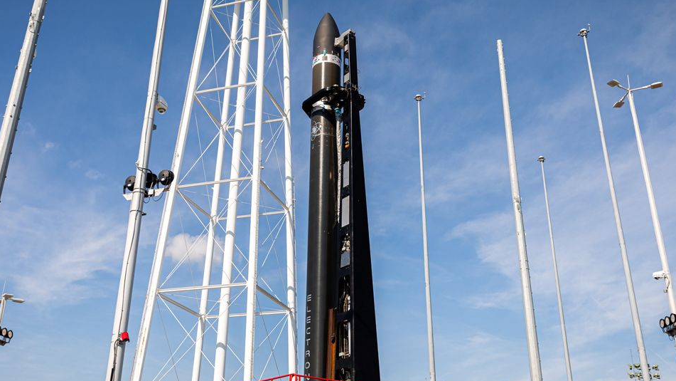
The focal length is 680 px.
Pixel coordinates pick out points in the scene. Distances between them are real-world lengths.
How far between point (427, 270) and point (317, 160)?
11125 mm

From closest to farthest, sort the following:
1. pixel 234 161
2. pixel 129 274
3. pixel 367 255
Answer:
pixel 129 274, pixel 367 255, pixel 234 161

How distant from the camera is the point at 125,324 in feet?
40.2

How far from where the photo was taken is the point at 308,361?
20.1 meters

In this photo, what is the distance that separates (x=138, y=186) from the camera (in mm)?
13431

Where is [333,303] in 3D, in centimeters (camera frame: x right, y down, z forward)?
(-16, 344, 2090)

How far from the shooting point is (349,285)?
20521mm

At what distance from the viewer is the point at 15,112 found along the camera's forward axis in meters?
14.3

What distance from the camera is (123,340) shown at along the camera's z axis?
12009 millimetres

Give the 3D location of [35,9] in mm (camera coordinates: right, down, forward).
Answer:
(-6846, -4080, 15393)

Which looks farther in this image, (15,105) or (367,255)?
(367,255)

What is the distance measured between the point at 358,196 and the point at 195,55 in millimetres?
8713

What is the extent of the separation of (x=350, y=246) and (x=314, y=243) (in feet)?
5.22

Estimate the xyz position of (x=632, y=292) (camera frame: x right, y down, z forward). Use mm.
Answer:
(10371, 3579, 24244)

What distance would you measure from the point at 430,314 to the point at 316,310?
11.5 metres

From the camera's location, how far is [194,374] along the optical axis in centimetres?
2390

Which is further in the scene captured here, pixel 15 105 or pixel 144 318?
pixel 144 318

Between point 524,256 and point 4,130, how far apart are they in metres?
13.1

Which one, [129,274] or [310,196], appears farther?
[310,196]

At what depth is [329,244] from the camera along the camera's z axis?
21.9 meters

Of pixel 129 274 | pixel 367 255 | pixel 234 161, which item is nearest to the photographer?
pixel 129 274

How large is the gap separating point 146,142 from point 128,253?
2.38 metres

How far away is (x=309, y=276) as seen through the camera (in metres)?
21.6
